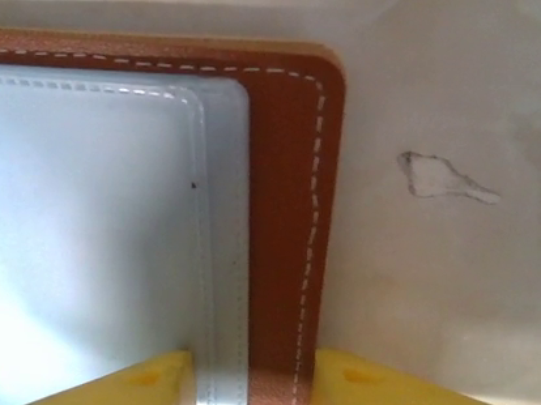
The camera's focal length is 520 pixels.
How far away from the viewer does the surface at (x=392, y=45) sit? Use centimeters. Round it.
7

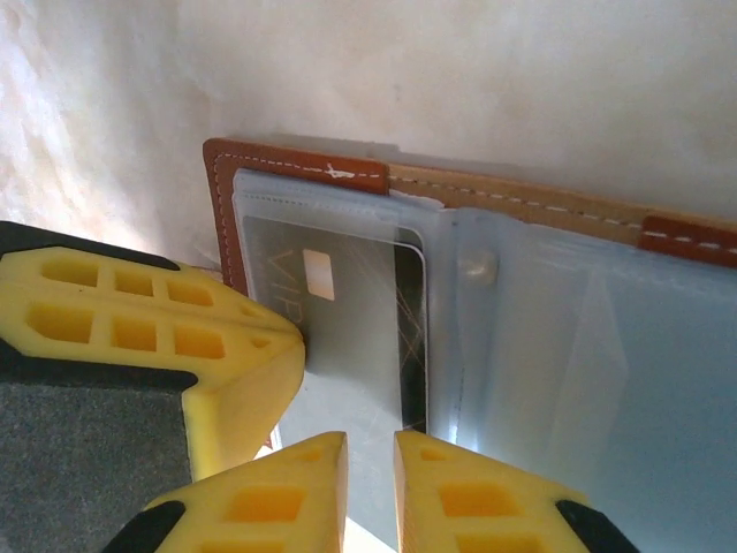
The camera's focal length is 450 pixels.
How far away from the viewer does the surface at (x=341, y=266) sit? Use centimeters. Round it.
10

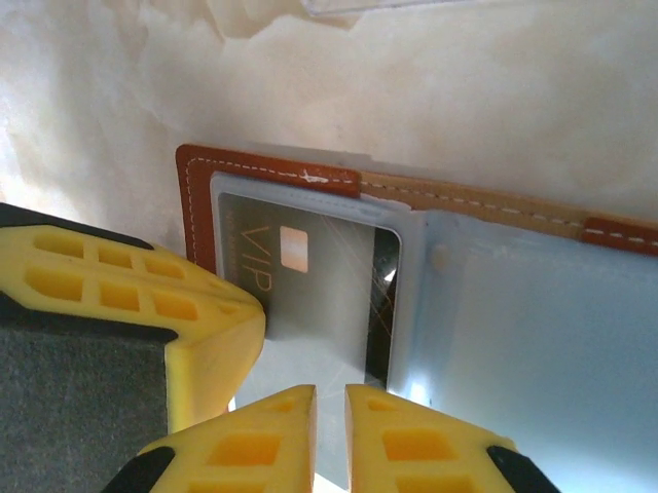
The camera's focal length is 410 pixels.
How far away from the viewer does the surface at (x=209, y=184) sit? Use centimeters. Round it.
11

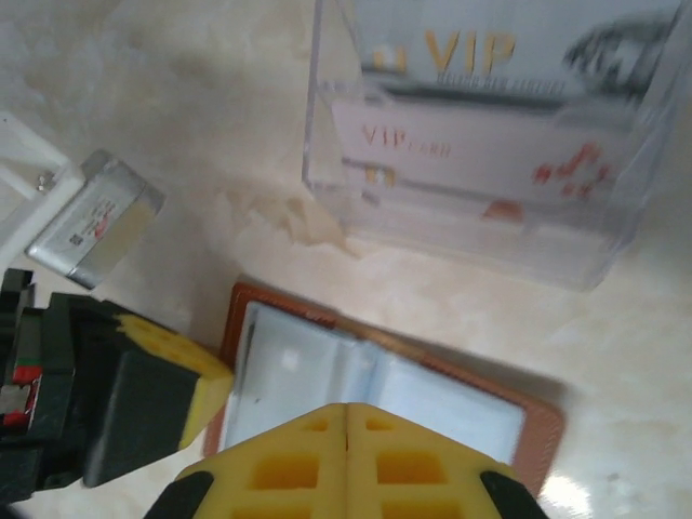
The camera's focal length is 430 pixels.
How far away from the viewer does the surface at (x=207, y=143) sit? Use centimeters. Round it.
22

